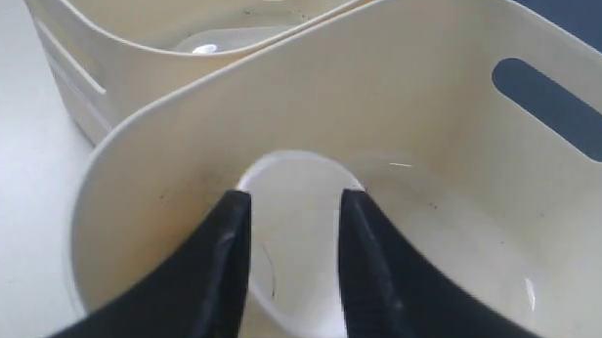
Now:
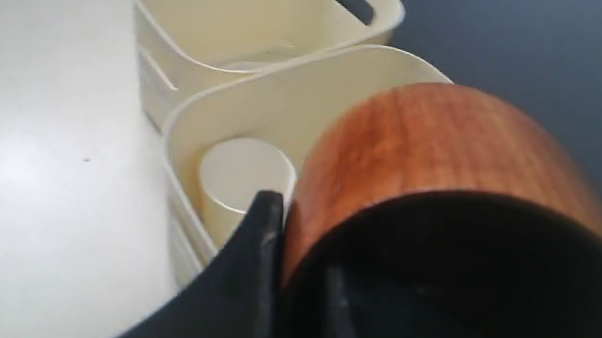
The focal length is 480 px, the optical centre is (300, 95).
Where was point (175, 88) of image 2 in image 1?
[103, 90]
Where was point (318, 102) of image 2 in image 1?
[345, 86]
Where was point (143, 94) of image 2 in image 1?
[63, 95]
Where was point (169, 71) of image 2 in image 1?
[87, 62]
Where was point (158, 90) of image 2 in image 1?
[80, 91]
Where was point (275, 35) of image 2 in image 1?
out of view
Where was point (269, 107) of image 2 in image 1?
[271, 109]
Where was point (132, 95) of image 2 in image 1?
[51, 95]
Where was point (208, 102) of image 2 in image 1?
[159, 122]
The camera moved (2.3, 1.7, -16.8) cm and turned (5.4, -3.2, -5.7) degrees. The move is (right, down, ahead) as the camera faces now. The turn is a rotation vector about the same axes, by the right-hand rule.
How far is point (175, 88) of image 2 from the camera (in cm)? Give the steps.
In image 1: (103, 90)
Lens distortion: small
Without the rotation = (103, 90) rotated by (-5.4, 3.2, 5.7) degrees = (133, 117)
Parallax in x = 133 - 175 = -42 px
Pixels from centre = 133 - 300 = -167 px
Depth = (focal length * move right - pixels from centre * move ahead) / parallax = (480 * 2.3 - (-167) * (-16.8)) / (-42) = (1104 - 2805.6) / (-42) = -1701.6 / (-42) = 40.5 cm
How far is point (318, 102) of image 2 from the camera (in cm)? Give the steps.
In image 1: (345, 86)
Lens distortion: small
Without the rotation = (345, 86) rotated by (-5.4, 3.2, 5.7) degrees = (371, 137)
Parallax in x = 371 - 318 = 53 px
Pixels from centre = 371 - 300 = 71 px
Depth = (focal length * move right - pixels from centre * move ahead) / parallax = (480 * 2.3 - 71 * (-16.8)) / 53 = (1104 - (-1192.8)) / 53 = 2296.8 / 53 = 43.3 cm
